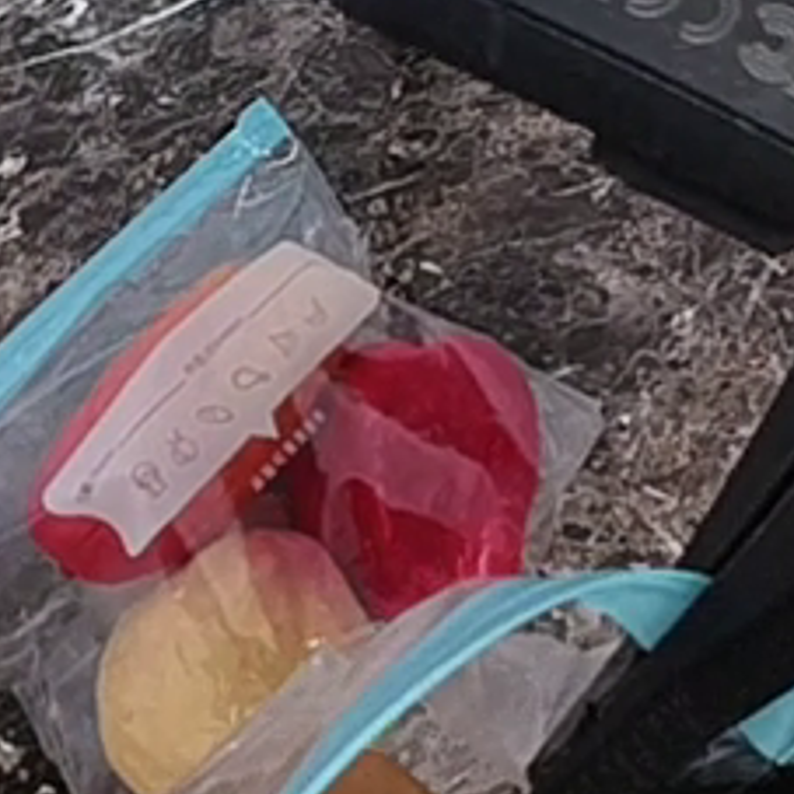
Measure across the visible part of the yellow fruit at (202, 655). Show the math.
Actual size ≈ 7.5 cm
Opposite edges: (103, 741), (324, 552)
Size in pixels = sqrt((324 - 103)^2 + (741 - 552)^2) = 291 px
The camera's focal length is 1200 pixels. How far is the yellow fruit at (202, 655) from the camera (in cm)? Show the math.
Depth = focal length * actual size / size in pixels = 1200 * 7.5 / 291 = 30.9 cm
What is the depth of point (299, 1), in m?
0.559
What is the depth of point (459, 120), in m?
0.516
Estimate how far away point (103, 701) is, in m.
0.297
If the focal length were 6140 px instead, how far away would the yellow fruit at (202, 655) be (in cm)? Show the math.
Depth = focal length * actual size / size in pixels = 6140 * 7.5 / 291 = 158.2 cm
